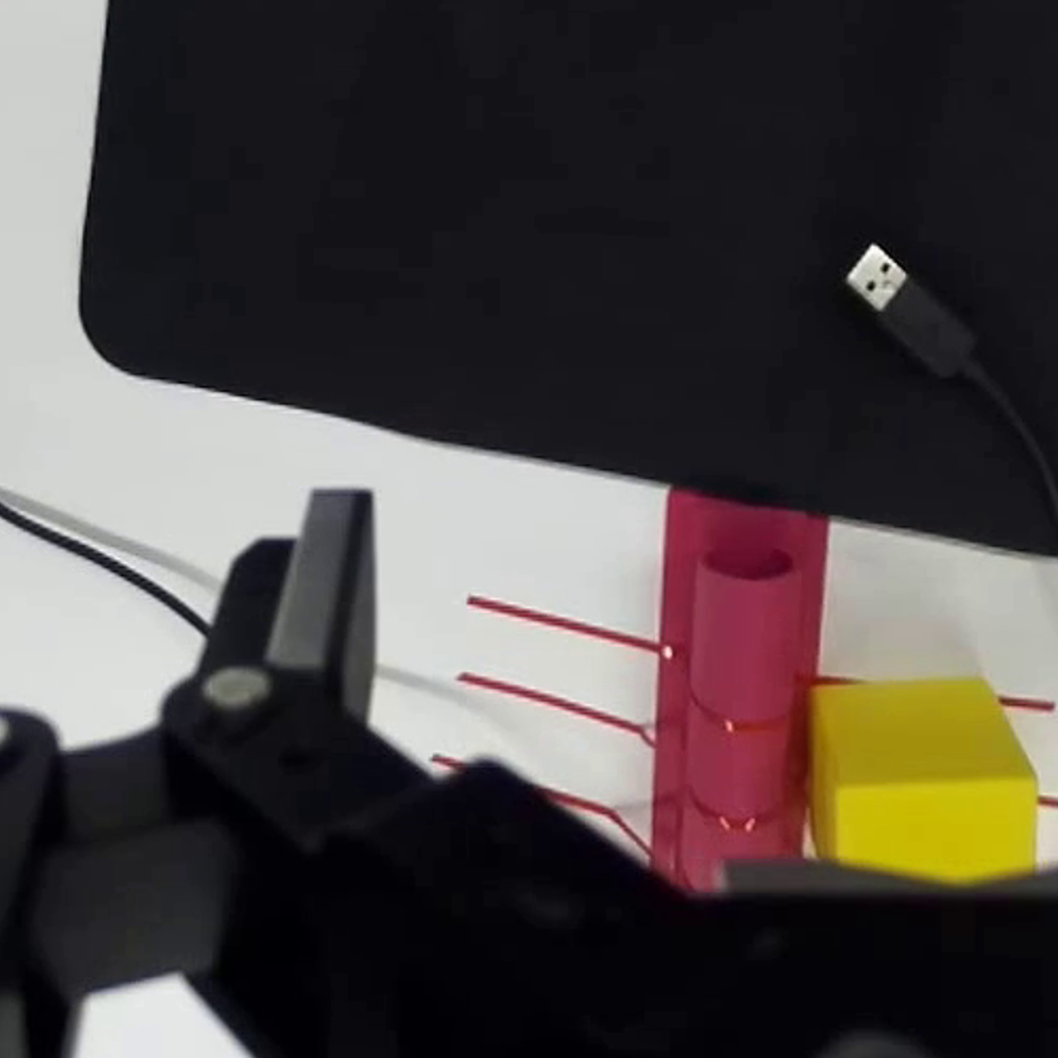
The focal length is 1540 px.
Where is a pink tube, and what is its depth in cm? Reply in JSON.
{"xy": [747, 664], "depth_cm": 40.1}
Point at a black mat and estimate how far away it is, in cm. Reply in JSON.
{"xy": [630, 92], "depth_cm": 37.7}
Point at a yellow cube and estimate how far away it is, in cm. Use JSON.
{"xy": [923, 781], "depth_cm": 38.0}
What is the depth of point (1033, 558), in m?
0.413
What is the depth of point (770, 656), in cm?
40.1
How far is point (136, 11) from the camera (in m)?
0.383
